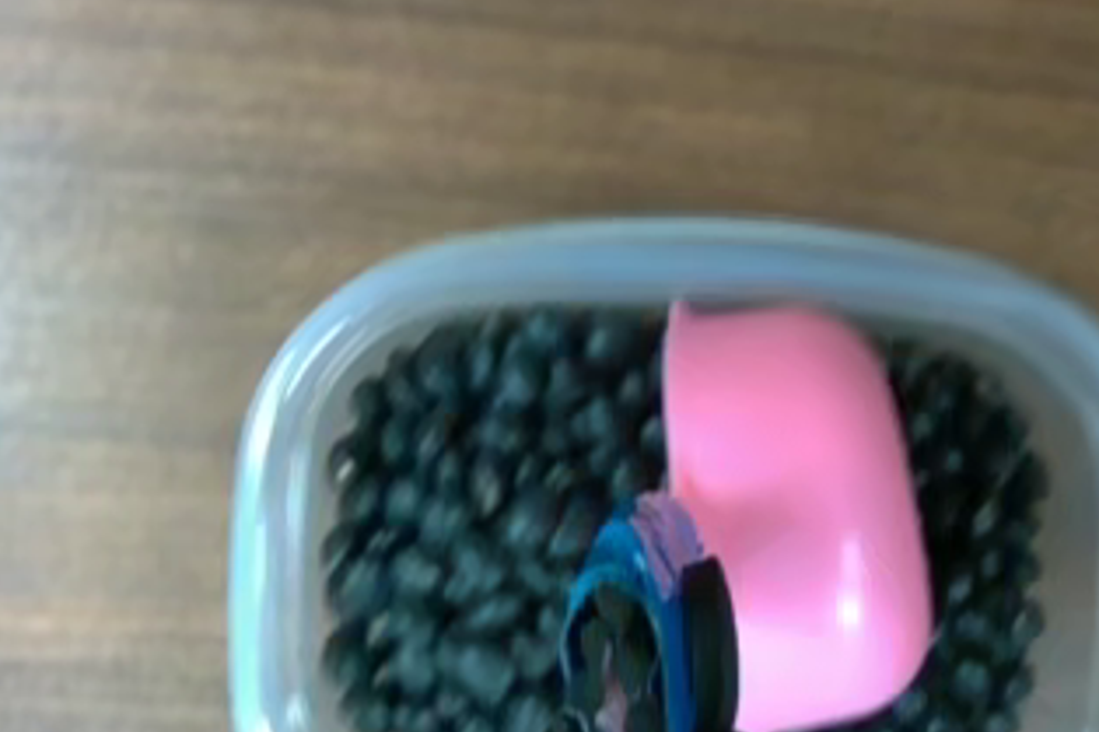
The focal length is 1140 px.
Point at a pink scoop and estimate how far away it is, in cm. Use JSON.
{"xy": [789, 464], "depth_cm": 19.1}
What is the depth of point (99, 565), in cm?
25.6
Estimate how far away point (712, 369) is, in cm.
19.4
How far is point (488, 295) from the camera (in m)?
0.19
